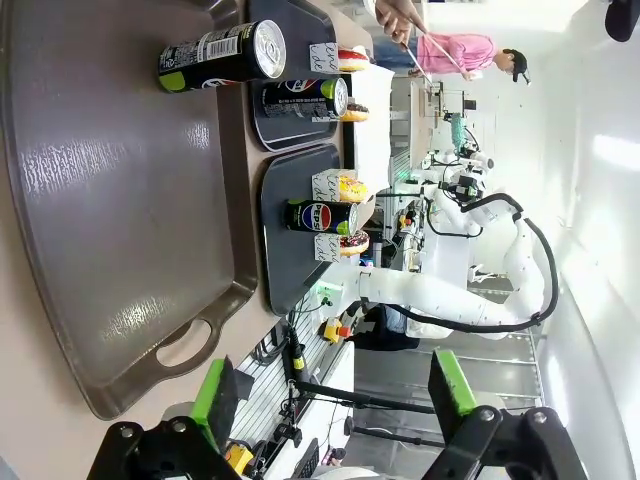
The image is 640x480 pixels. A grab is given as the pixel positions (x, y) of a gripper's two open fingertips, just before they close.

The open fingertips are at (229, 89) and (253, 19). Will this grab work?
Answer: Yes

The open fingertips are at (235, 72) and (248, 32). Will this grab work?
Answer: No

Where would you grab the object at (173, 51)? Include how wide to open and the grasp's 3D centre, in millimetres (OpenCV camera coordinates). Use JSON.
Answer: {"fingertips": [[235, 15], [249, 93]], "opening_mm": 73, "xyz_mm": [-67, -164, 279]}

